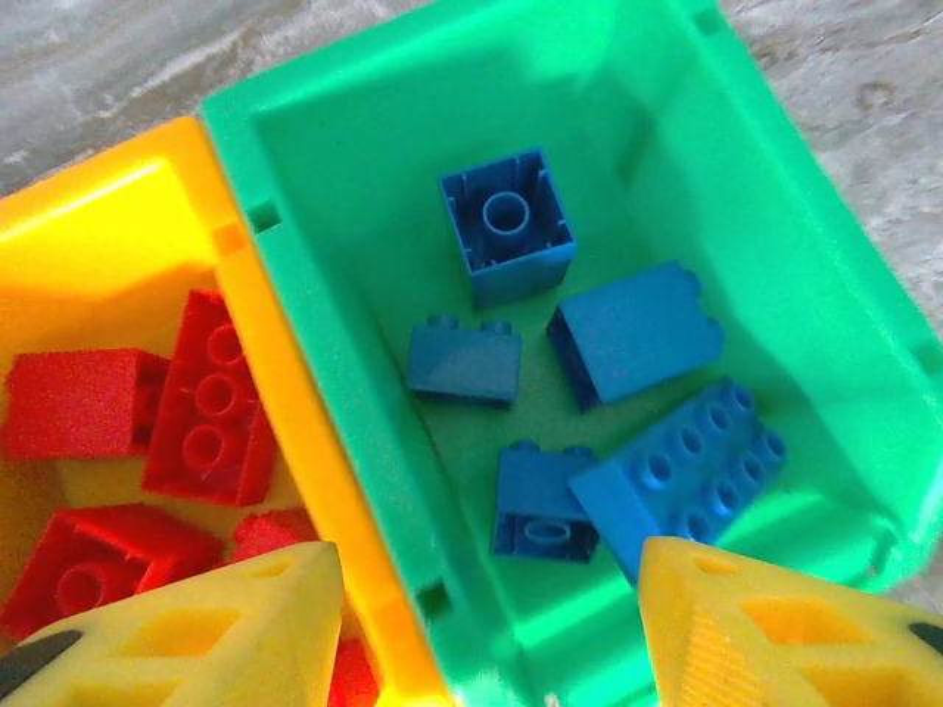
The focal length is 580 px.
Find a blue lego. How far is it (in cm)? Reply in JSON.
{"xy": [634, 332], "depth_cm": 16.4}
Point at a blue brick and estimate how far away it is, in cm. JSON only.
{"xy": [688, 475], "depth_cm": 14.6}
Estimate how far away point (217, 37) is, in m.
0.229
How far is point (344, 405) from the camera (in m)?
0.120
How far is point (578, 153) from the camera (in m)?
0.209
